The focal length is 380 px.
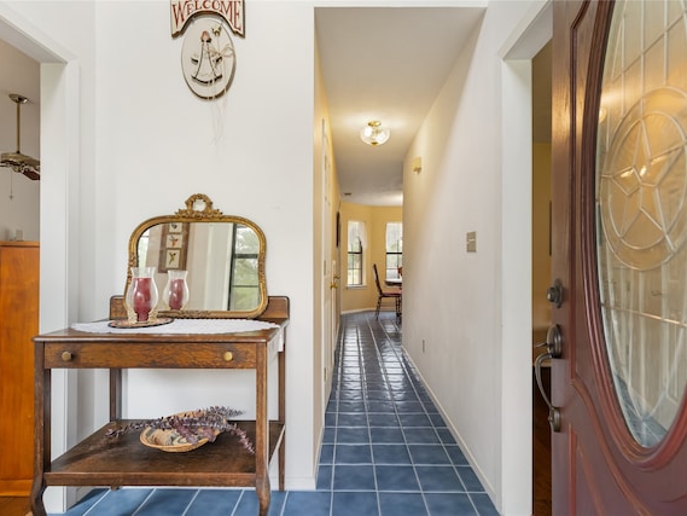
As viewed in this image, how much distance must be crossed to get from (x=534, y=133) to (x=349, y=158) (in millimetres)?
2099

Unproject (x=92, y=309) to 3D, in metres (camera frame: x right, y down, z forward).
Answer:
(-1.24, 0.26, 1.88)

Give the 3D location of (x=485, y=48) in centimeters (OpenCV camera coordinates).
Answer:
(74, -108, 196)

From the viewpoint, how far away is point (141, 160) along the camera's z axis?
1919 millimetres

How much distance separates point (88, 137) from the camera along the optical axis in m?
1.86

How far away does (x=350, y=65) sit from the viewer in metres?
2.55

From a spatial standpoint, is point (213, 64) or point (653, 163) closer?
point (653, 163)

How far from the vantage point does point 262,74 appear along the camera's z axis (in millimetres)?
1906

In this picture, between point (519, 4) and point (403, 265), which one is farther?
point (403, 265)

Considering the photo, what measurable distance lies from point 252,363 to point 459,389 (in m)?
1.54

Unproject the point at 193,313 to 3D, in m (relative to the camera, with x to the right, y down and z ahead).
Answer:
(-0.73, 0.27, 1.85)

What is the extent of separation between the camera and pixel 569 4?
38.4 inches

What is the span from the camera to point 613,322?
84 cm

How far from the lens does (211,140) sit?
192 cm

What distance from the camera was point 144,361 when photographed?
1.37m

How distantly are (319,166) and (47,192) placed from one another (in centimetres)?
136

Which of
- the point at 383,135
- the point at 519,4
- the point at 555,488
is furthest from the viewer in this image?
the point at 383,135

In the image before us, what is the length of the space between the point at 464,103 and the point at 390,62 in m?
0.57

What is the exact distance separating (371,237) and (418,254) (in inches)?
206

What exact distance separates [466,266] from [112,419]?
6.68 feet

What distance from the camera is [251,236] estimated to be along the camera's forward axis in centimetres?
190

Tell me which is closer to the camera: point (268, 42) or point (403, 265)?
point (268, 42)

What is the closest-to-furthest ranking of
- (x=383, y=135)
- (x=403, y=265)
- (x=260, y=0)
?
(x=260, y=0), (x=383, y=135), (x=403, y=265)
